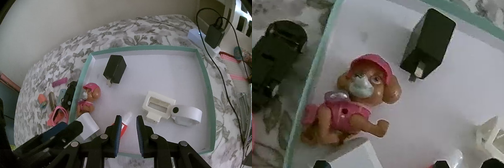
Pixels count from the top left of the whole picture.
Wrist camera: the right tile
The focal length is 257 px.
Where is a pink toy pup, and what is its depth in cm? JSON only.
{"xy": [354, 99], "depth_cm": 18.0}
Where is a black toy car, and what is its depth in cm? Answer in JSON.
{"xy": [268, 63], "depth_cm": 17.1}
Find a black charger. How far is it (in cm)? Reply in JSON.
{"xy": [427, 44], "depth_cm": 20.6}
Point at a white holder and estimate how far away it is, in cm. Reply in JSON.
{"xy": [502, 141], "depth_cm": 21.4}
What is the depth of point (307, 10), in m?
0.227
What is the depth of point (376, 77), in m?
0.183
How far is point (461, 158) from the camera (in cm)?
21.9
